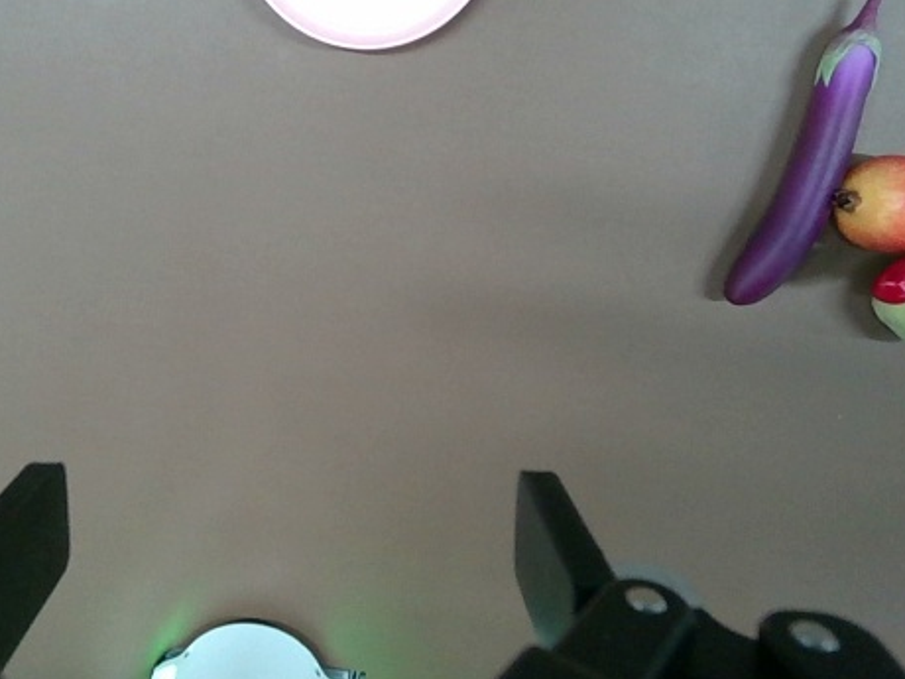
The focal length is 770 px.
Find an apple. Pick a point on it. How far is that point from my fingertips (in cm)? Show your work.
Where the fingertips would meet: pixel (292, 515), depth ≈ 16.4 cm
Apple: pixel (896, 203), depth ≈ 55.3 cm
Forward = object depth - fingertip depth = 55.3 - 16.4 = 38.9 cm
Right of the fingertips ≈ 41.7 cm
Down from the fingertips ≈ -7.9 cm
Total distance = √(forward² + right² + down²) = √(38.9² + 41.7² + (-7.9)²) = 57.6 cm
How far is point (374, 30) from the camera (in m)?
0.588
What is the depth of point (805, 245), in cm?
58.8
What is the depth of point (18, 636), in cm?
12.6
